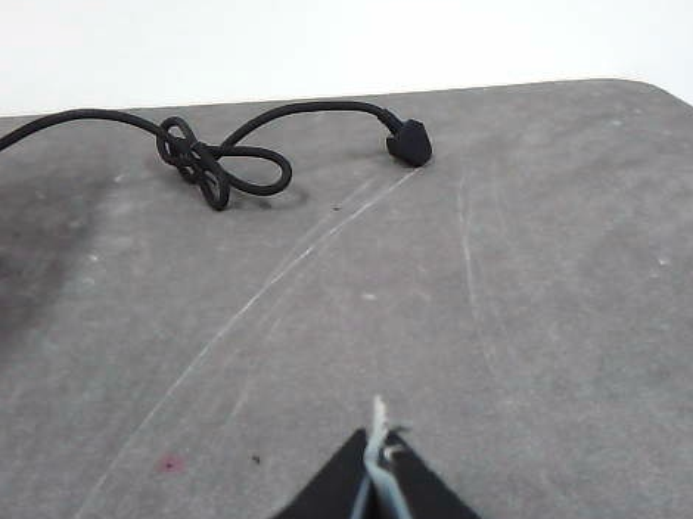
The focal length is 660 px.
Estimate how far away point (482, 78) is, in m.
0.730
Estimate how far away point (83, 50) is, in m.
0.671
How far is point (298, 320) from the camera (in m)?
0.371
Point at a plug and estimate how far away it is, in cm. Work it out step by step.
Location: (410, 145)
Edge pixels: (398, 129), (426, 161)
Span in pixels = sqrt((426 - 398)^2 + (161 - 129)^2) = 43 px
True span: about 3.5 cm
Depth = focal length * true span / span in pixels = 660 * 3.5 / 43 = 53.7 cm
